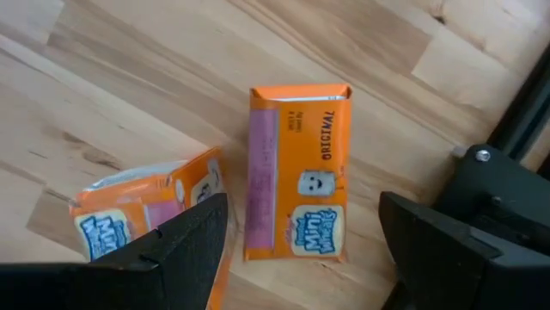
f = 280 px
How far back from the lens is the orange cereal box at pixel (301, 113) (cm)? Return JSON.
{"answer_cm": 10.2}

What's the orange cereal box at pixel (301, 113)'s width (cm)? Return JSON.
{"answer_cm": 3.8}

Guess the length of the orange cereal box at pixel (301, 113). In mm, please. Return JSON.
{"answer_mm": 68}

